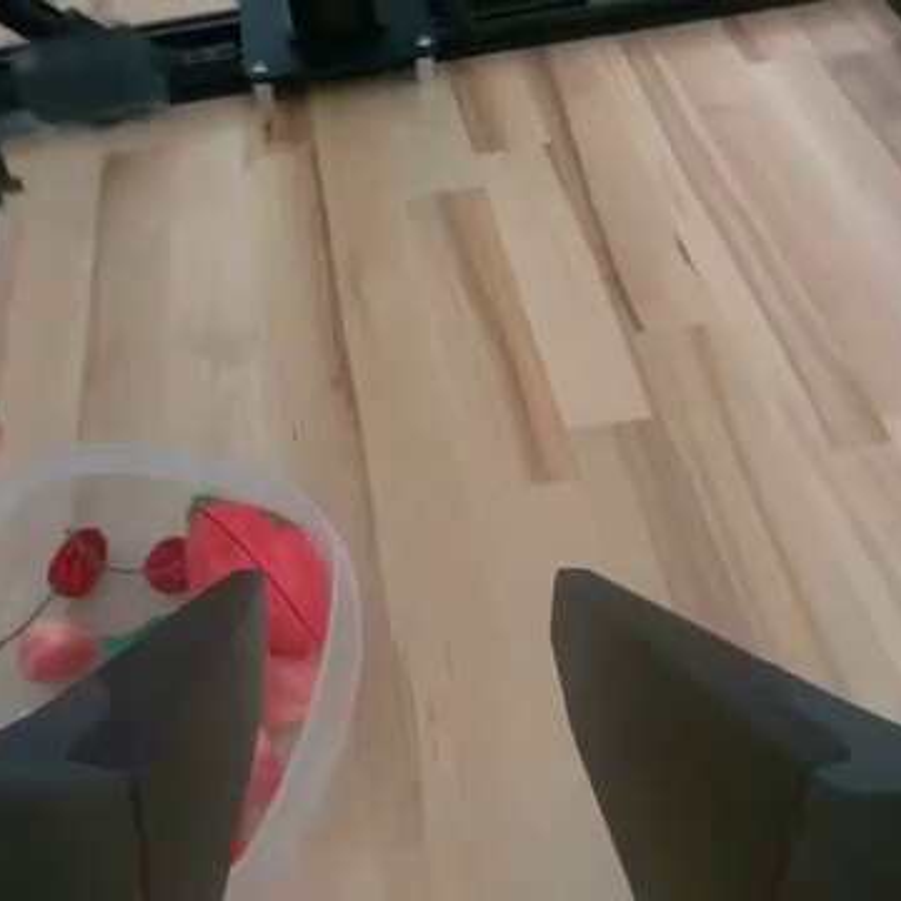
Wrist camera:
What distance lies between the red strawberry near 241,539 and the tips of the gripper (m)? Tell me briefly. Around 0.197 m to the red strawberry near 241,539.
